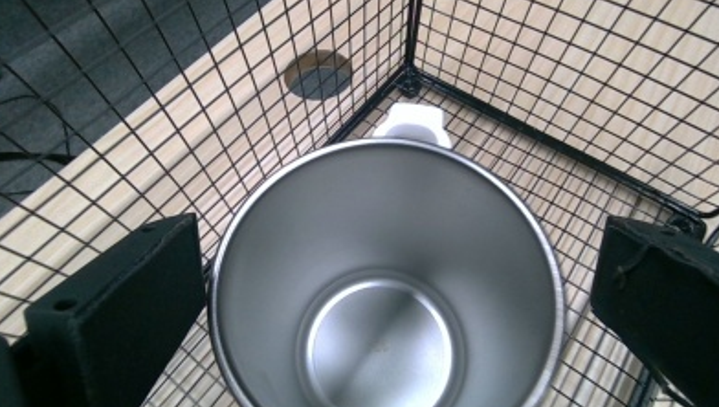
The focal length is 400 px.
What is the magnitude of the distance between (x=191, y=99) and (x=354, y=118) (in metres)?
0.118

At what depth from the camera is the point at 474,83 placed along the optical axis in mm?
280

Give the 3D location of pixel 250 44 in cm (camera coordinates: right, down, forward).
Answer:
(-8.4, -12.2, 30.6)

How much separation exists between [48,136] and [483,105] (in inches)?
48.01

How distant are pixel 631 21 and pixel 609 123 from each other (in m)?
0.114

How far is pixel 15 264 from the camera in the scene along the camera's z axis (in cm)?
22.1

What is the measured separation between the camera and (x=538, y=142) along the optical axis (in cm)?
25.1

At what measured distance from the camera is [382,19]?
1.039 feet

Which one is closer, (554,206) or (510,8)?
(554,206)

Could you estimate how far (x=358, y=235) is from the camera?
109 millimetres

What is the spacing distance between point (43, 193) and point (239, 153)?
123 mm

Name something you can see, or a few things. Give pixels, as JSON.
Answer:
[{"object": "white handle", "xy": [415, 123]}]

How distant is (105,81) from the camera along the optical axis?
1.096 m

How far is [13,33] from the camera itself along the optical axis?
4.187 feet

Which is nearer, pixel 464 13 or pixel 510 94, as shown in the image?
pixel 510 94

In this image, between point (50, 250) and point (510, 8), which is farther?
point (510, 8)

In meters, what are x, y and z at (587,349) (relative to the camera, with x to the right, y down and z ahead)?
(0.111, 0.071, 0.191)

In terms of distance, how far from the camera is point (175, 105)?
0.915 ft
